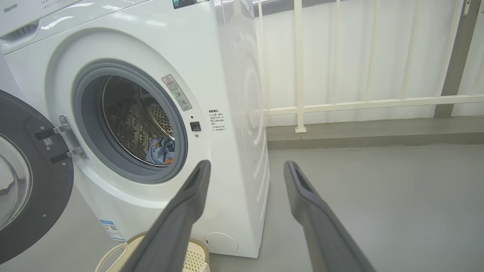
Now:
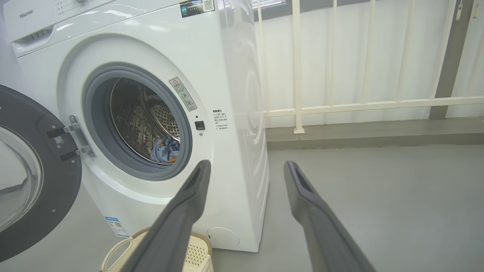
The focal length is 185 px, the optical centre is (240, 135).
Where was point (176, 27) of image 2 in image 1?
[168, 20]
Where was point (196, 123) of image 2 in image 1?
[192, 124]
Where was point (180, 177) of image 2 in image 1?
[176, 180]
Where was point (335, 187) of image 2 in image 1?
[338, 188]
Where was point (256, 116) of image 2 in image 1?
[256, 115]
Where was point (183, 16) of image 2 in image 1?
[175, 7]
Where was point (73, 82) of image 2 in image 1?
[62, 81]
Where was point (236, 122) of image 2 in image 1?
[234, 123]
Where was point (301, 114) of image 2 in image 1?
[303, 112]
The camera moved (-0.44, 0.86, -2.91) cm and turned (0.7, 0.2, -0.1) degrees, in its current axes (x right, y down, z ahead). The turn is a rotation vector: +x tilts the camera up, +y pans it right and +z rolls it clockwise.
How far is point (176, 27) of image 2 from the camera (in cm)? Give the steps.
Match in image 1: (168, 20)
Lens distortion: small
With the camera's turn undone = (168, 20) rotated by (-0.7, -0.2, 0.1) degrees = (168, 23)
Disparity in x = 168 - 176 = -8 px, too small to triangulate
Estimated depth: about 35.4 cm
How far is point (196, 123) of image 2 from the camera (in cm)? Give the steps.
Match in image 1: (192, 124)
Lens distortion: small
With the camera's turn undone = (192, 124) rotated by (-0.7, -0.2, 0.1) degrees = (191, 126)
Disparity in x = 191 - 196 = -5 px, too small to triangulate
Estimated depth: about 45.0 cm
